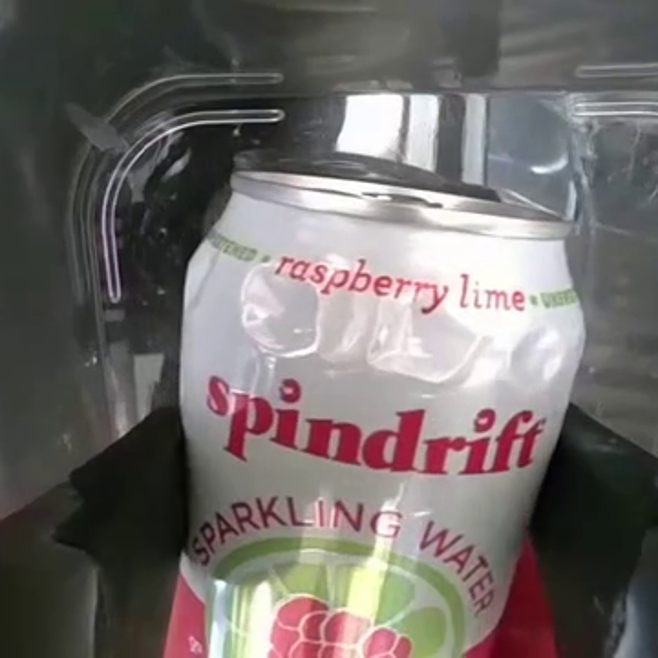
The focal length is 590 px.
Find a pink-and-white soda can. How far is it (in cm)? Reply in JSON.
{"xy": [381, 355], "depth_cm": 7.2}
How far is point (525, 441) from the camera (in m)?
0.08
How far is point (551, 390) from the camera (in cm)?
7.9
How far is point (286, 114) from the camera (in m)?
0.10
